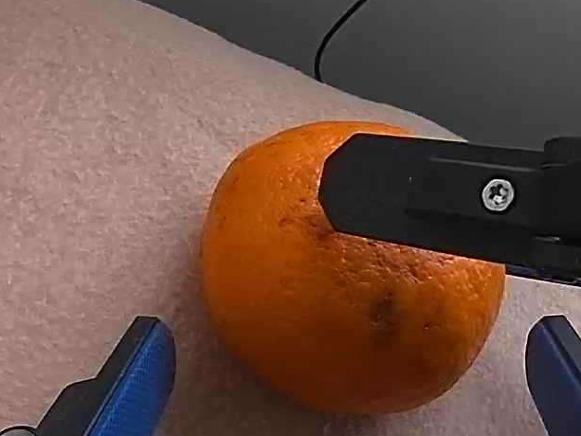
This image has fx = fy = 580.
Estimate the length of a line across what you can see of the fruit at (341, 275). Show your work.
True size ≈ 6.9 cm
Opposite edges: (249, 148), (431, 399)
Size in pixels = √((431 - 249)² + (399 - 148)²) = 310 px
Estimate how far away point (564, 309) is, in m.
0.205
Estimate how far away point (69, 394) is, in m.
0.087
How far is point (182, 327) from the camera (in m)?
0.135
